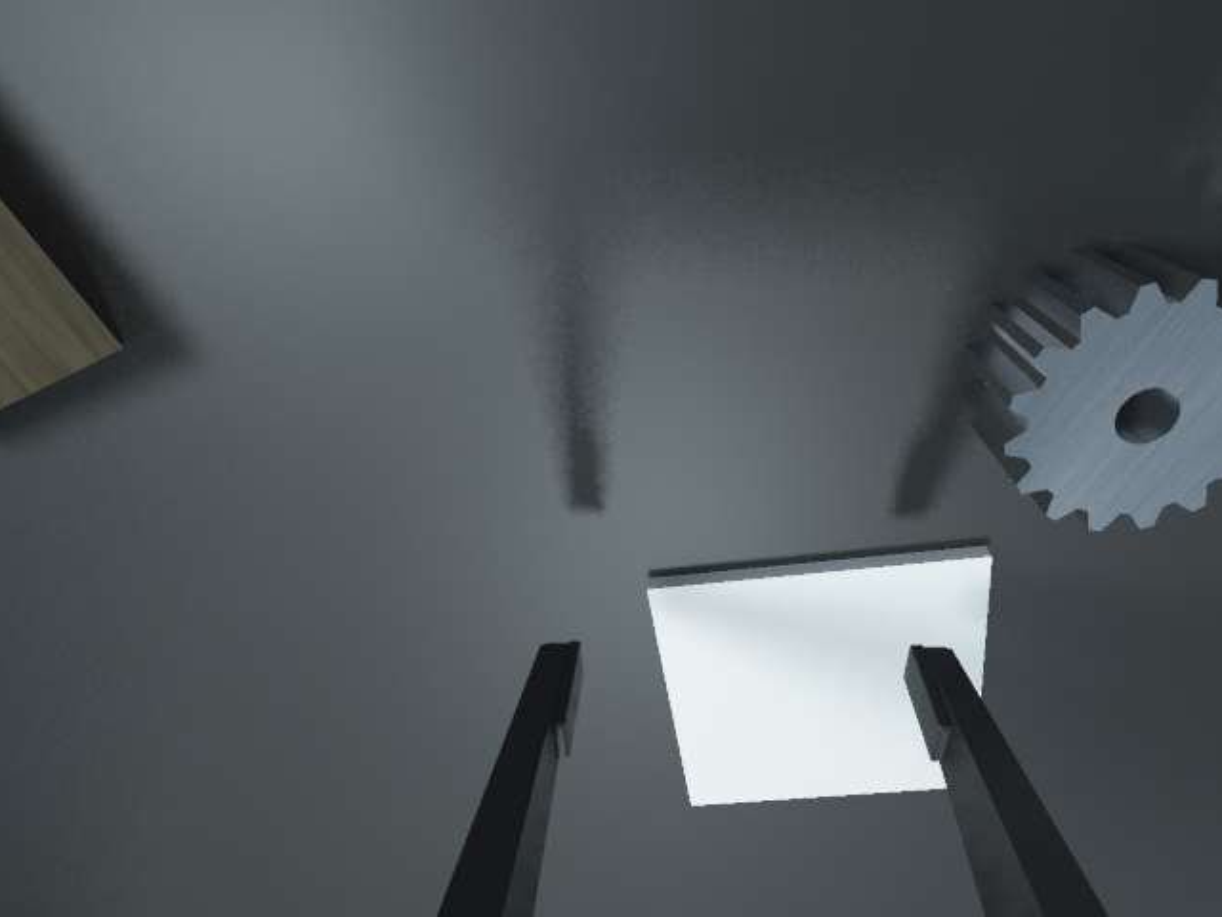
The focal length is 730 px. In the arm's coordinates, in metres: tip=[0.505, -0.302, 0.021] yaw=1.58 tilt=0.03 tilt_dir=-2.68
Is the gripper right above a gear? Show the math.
Gear: pixel (1116, 362)
Going straight down, the gripper lands at: (737, 565)
Offset right in the picture ~ 0.054 m
Offset up in the picture ~ 0.057 m
Picture right, in the arm's axes = (cos(yaw), sin(yaw)) = (cos(1.58), sin(1.58)) = (-0.009, 1.000)
Picture up, in the arm's axes = (-sin(yaw), cos(yaw)) = (-1.000, -0.009)
Move = offset right * picture right + offset up * picture up = 0.054 * (-0.009, 1.000) + 0.057 * (-1.000, -0.009) = (-0.057, 0.053) m
New position = tip + move = (0.505, -0.302) + (-0.057, 0.053) = (0.448, -0.249) m
Distance to move = sqrt((-0.057)**2 + 0.053**2) = 0.078 m
Lined up (within 0.02 m)? 0.078 >= 0.02, so no
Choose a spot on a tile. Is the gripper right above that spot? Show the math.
Tile: pixel (812, 671)
Going straight down, the gripper lands at: (737, 565)
Offset right in the picture ~ 0.018 m
Offset up in the picture ~ -0.027 m
Picture right, in the arm's axes = (cos(yaw), sin(yaw)) = (cos(1.58), sin(1.58)) = (-0.009, 1.000)
Picture up, in the arm's axes = (-sin(yaw), cos(yaw)) = (-1.000, -0.009)
Move = offset right * picture right + offset up * picture up = 0.018 * (-0.009, 1.000) + (-0.027) * (-1.000, -0.009) = (0.027, 0.018) m
New position = tip + move = (0.505, -0.302) + (0.027, 0.018) = (0.532, -0.284) m
Distance to move = sqrt(0.027**2 + 0.018**2) = 0.032 m
Lined up (within 0.02 m)? 0.032 >= 0.02, so no
